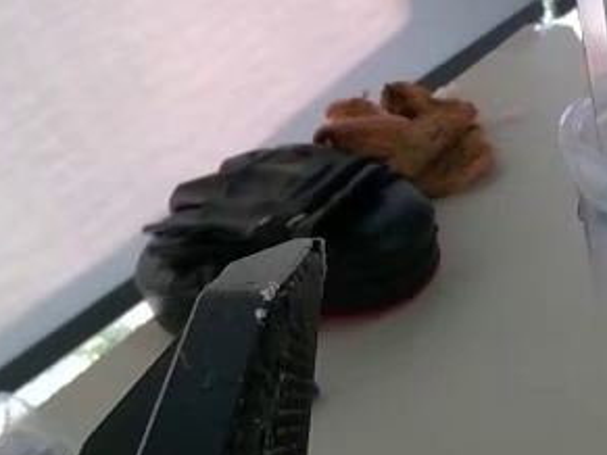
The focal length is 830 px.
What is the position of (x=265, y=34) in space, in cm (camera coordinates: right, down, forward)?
(-4.1, -21.4, 92.4)

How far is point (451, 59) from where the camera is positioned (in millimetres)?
1111

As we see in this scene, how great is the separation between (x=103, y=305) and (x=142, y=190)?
0.396 feet

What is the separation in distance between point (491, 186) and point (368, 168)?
0.130 m

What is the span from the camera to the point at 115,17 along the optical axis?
81.3cm

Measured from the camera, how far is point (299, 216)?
0.551m

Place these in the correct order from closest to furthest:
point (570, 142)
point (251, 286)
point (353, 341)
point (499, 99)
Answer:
1. point (251, 286)
2. point (570, 142)
3. point (353, 341)
4. point (499, 99)

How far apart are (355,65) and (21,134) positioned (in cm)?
40.9

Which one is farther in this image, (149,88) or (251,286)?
(149,88)

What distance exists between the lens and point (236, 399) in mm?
68

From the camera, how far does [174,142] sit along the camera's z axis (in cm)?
87.8

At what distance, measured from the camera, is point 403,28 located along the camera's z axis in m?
1.045

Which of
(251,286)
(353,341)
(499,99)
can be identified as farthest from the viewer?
(499,99)

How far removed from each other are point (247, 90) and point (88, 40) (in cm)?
18.6

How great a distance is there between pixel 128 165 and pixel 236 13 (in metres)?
0.202

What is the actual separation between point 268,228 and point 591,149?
41.6 cm

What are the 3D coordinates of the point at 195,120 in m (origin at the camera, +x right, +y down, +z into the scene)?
(-0.112, -0.113, 0.887)

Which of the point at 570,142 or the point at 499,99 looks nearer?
the point at 570,142

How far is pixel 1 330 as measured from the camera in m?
0.800

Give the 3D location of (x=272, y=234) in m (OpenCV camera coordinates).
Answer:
(-0.020, 0.005, 0.560)

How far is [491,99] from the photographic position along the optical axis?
0.800 meters

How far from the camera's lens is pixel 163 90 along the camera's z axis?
2.816 feet
